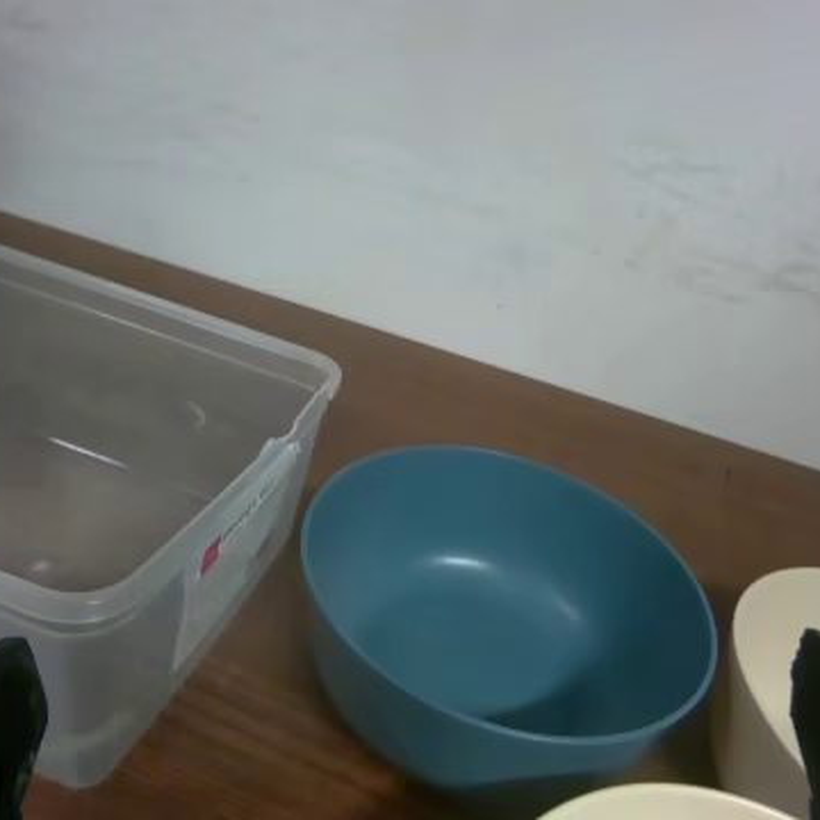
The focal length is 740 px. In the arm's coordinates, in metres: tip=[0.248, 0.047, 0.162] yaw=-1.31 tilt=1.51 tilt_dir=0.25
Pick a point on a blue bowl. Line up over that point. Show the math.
Blue bowl: pixel (513, 622)
Where the gripper would land: below the picture
Error right in the picture ≈ 0.091 m
Error up in the picture ≈ 0.200 m
Picture right, in the arm's axes = (cos(yaw), sin(yaw)) = (cos(-1.31), sin(-1.31)) = (0.258, -0.966)
Picture up, in the arm's axes = (-sin(yaw), cos(yaw)) = (0.966, 0.258)
Move = error right · picture right + error up · picture up = 0.091 · (0.258, -0.966) + 0.200 · (0.966, 0.258) = (0.217, -0.036) m
New position = tip + move = (0.248, 0.047) + (0.217, -0.036) = (0.465, 0.011) m
Length of the move = √(0.217² + (-0.036)²) = 0.220 m
Lined up already (within 0.02 m)? 0.220 ≥ 0.02, so no
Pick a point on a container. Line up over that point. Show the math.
Container: pixel (64, 520)
Where the gripper would land: below the picture
Error right in the picture ≈ -0.132 m
Error up in the picture ≈ 0.220 m
Picture right, in the arm's axes = (cos(yaw), sin(yaw)) = (cos(-1.31), sin(-1.31)) = (0.258, -0.966)
Picture up, in the arm's axes = (-sin(yaw), cos(yaw)) = (0.966, 0.258)
Move = error right · picture right + error up · picture up = -0.132 · (0.258, -0.966) + 0.220 · (0.966, 0.258) = (0.178, 0.184) m
New position = tip + move = (0.248, 0.047) + (0.178, 0.184) = (0.426, 0.231) m
Length of the move = √(0.178² + 0.184²) = 0.256 m
Lined up already (within 0.02 m)? 0.256 ≥ 0.02, so no
